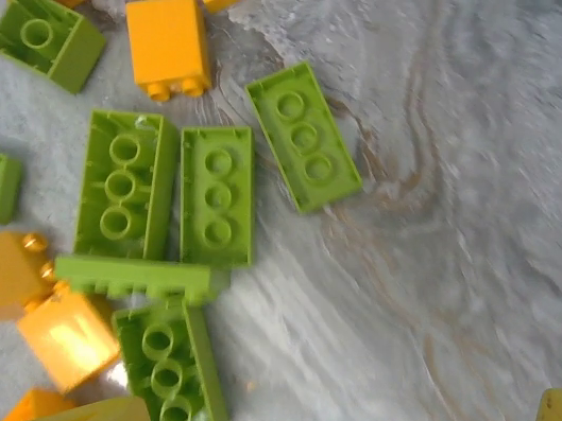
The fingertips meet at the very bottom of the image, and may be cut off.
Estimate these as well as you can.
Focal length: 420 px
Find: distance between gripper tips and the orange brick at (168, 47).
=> Around 7.0in
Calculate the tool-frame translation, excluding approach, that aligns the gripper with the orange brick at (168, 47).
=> 3.1in left; 3.1in up
